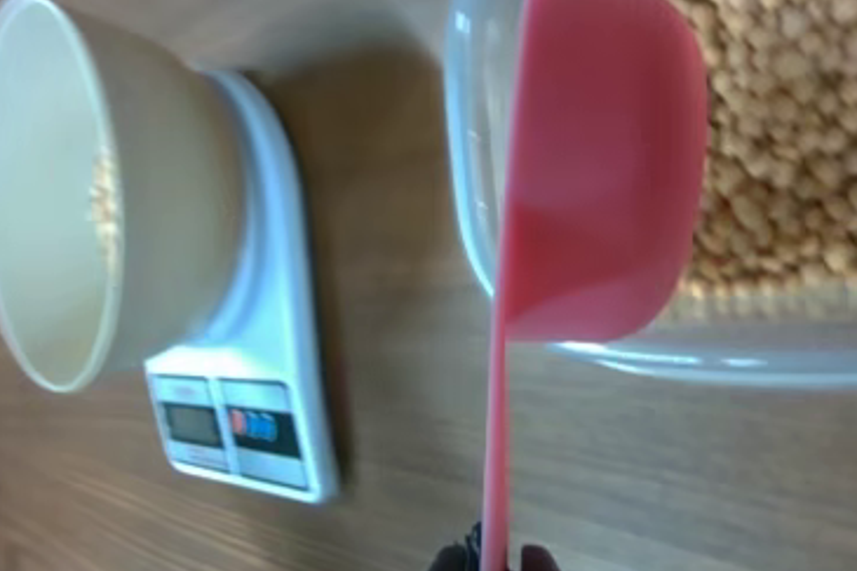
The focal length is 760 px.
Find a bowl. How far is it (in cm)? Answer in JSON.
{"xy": [52, 215], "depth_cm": 39.5}
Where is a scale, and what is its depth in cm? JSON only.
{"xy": [235, 384], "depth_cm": 38.4}
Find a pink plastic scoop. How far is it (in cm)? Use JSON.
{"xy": [611, 90], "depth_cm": 11.4}
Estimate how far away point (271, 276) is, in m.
0.35
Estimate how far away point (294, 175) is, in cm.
35.5
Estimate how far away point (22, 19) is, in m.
0.33
